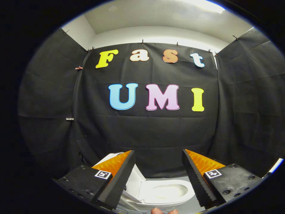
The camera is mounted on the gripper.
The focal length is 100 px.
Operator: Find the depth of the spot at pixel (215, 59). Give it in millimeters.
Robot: I'd estimate 1015 mm.
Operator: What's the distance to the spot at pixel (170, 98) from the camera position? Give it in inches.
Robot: Approximately 39.1 in.
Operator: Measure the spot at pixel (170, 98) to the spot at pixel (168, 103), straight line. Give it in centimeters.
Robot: Straight line: 6.6 cm.
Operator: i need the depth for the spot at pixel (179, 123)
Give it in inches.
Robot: Somewhere near 37.5 in.
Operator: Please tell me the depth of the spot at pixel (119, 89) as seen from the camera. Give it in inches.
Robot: Estimated at 40.5 in.
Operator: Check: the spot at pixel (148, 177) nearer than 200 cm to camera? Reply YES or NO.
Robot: YES
